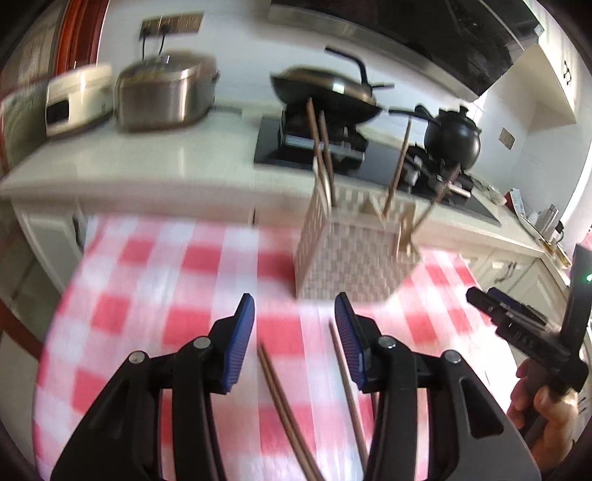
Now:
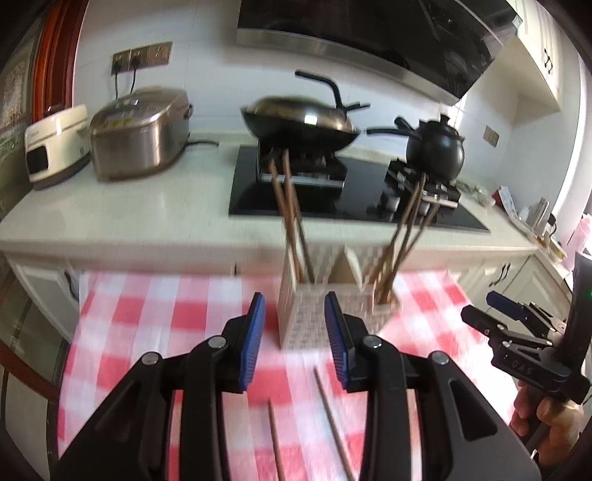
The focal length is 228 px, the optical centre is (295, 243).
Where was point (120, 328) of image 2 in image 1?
[125, 267]
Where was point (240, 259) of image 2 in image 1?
[263, 204]
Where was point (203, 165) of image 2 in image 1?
[226, 127]
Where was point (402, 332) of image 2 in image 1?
[416, 301]
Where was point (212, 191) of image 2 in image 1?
[236, 146]
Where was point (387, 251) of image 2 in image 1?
[408, 209]
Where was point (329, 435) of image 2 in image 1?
[342, 396]
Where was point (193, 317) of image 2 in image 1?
[206, 261]
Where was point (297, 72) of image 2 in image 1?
[326, 48]
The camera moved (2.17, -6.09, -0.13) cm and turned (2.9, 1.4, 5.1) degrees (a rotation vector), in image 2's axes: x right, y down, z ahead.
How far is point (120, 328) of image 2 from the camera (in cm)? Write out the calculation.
In image 1: (125, 267)
Lens distortion: too large to triangulate
Depth ≈ 26.4 cm
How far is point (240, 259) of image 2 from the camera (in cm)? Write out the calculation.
In image 1: (263, 204)
Lens distortion: small
Without the rotation = (263, 204) rotated by (-2.9, -1.4, -5.1) degrees = (255, 219)
Disparity in y = 219 - 259 = -40 px
Pixels from centre = 219 - 243 = -24 px
Depth = (focal length * move down - pixels from centre * move ahead) / disparity = (228 * (-6.09) - (-24) * (-0.13)) / (-40) = (-1388.52 - 3.12) / (-40) = -1391.64 / (-40) = 34.8 cm
